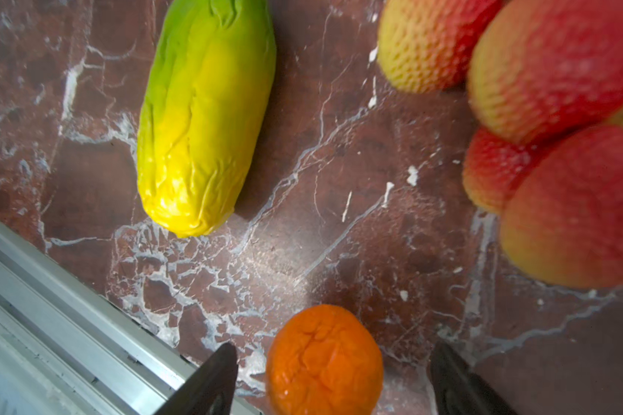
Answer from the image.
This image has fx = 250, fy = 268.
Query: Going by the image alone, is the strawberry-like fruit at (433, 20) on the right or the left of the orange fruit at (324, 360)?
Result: right
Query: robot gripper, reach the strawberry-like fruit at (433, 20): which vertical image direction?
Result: up
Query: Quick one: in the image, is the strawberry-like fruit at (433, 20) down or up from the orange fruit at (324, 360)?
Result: up
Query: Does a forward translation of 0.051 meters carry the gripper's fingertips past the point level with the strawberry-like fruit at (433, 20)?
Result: yes
